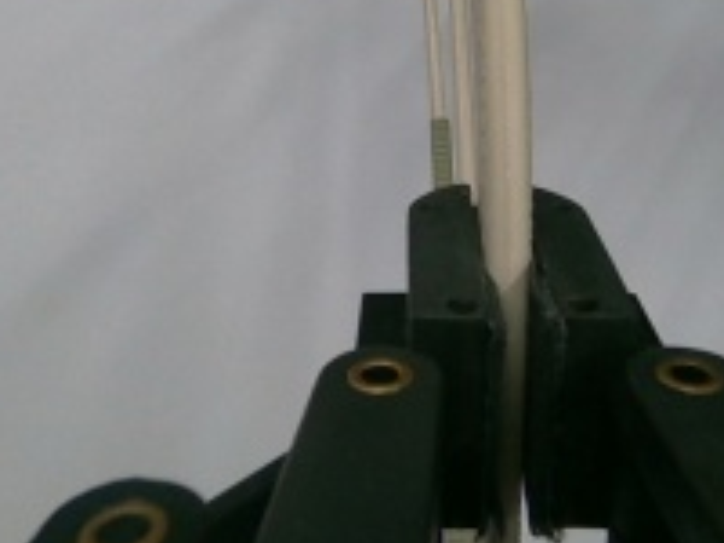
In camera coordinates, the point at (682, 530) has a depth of 6.1 cm.
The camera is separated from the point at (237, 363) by 25.5 cm.
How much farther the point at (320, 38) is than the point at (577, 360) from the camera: 27.2 cm.
